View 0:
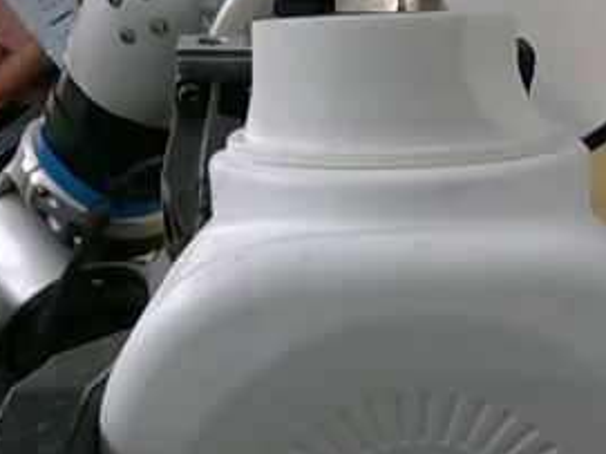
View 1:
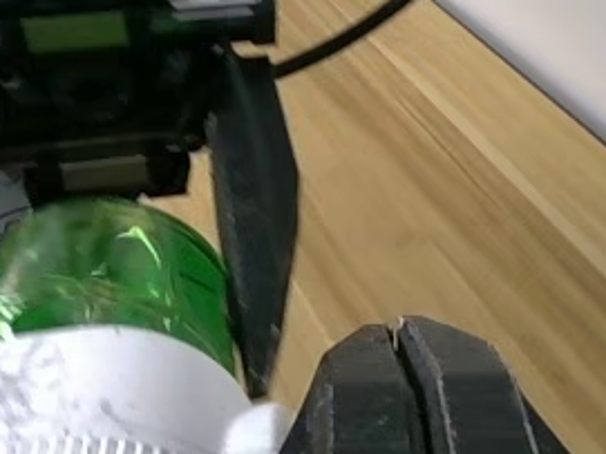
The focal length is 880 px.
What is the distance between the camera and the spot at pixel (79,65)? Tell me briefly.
That's 6.7 inches.
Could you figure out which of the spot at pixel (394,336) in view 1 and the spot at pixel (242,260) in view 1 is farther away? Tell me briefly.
The spot at pixel (242,260) in view 1 is further away.
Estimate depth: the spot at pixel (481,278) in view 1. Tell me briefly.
Its depth is about 18.3 inches.
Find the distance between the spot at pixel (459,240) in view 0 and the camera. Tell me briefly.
Close to 2.8 inches.
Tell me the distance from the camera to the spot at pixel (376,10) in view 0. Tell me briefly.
Approximately 3.2 inches.
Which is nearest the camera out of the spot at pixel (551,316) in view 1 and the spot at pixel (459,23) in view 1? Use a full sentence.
The nearer one is the spot at pixel (551,316) in view 1.
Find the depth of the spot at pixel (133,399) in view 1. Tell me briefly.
Estimated at 3.7 inches.
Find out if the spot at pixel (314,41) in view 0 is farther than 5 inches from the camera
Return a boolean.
false
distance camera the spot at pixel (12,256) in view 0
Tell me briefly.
The depth is 13.3 inches.
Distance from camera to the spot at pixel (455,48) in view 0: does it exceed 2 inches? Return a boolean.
true
